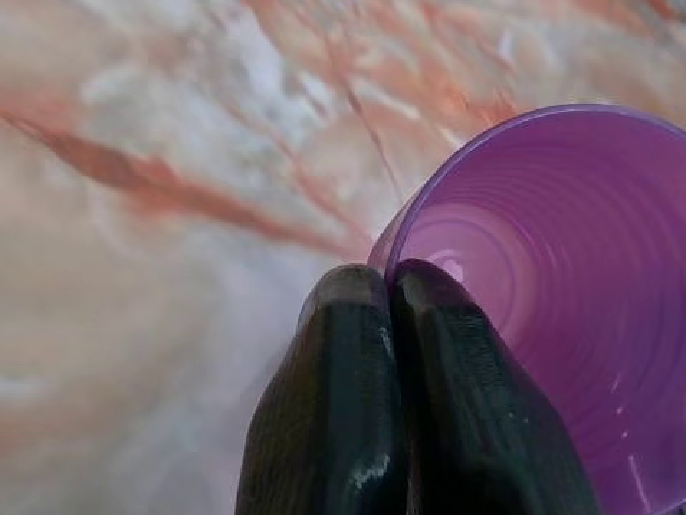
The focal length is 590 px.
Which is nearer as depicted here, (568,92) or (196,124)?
(196,124)

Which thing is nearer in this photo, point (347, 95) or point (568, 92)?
point (347, 95)

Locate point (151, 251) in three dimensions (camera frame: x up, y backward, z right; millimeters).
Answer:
(2, -186, -61)

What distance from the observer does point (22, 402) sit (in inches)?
6.01

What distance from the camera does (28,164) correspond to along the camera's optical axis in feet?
0.604

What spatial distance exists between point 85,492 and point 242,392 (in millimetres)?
49

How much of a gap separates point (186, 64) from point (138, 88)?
2.4cm

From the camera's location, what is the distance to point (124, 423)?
159 mm

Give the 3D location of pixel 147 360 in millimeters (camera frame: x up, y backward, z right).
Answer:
(-30, -170, -57)

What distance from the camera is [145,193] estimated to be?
0.195 meters

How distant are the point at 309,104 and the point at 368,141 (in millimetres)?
29

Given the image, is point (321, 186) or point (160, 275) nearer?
point (160, 275)

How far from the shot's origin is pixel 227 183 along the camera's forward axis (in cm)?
20.9

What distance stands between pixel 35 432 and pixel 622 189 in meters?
0.155

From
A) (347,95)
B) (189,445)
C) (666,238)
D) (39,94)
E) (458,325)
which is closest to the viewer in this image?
(458,325)

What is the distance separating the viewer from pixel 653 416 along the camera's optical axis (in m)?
0.124

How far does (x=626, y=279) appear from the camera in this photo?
13.9 cm

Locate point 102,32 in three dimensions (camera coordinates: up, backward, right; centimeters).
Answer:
(8.6, -21.9, -9.1)

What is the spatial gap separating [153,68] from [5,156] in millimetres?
65

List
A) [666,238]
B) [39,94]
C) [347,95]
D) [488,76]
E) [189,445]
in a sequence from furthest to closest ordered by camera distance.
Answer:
[488,76] → [347,95] → [39,94] → [189,445] → [666,238]

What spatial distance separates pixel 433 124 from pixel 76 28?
15.2 centimetres

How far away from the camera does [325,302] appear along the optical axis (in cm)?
7.5

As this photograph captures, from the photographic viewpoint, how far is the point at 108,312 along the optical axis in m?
0.172
